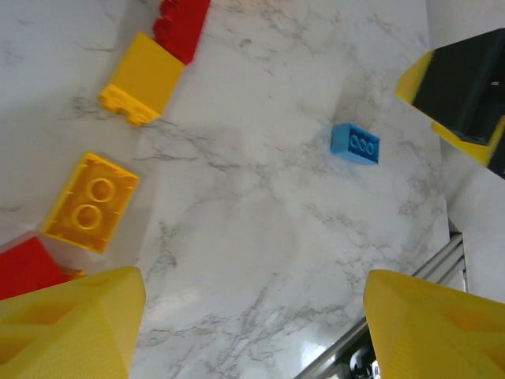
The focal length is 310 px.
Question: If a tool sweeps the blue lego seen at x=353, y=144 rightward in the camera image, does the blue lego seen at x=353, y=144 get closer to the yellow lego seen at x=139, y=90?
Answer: no

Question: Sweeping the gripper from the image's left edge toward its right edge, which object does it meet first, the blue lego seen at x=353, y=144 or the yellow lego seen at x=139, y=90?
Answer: the yellow lego

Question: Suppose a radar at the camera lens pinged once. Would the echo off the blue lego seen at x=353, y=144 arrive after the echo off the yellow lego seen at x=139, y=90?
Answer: yes

